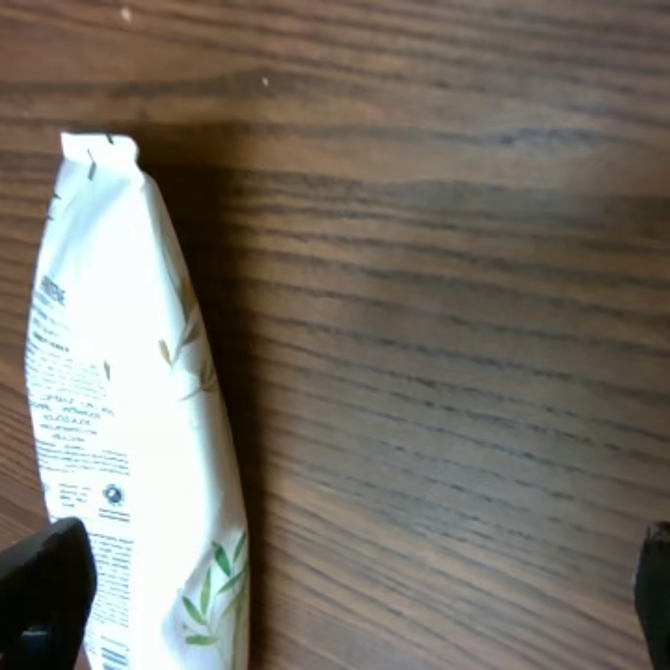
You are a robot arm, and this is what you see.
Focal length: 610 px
Question: if the hand moves 3.7 in straight ahead, does it still fall short of the pale white packet seen at x=125, y=397
A. No B. Yes
Answer: A

Question: Where does the pale white packet seen at x=125, y=397 sit laterally compared with the fingertips?
A. 2.6 in left B. 2.6 in right
Answer: A

